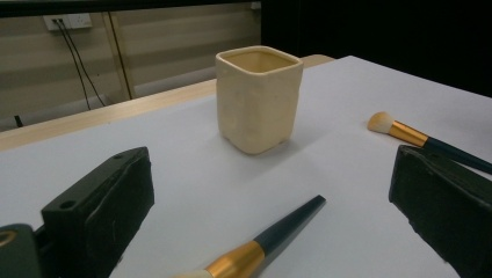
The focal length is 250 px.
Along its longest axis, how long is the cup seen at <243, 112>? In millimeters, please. The maximum extent of the cup seen at <243, 112> is roughly 134 millimetres.
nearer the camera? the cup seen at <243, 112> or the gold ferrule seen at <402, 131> Between the cup seen at <243, 112> and the gold ferrule seen at <402, 131>, the lens is nearest to the cup.
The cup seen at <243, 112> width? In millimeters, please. To grasp the cup seen at <243, 112>, the gripper must open about 96 millimetres.
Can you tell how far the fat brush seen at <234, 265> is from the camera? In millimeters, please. Relative to the camera, the fat brush seen at <234, 265> sits at a depth of 177 millimetres.
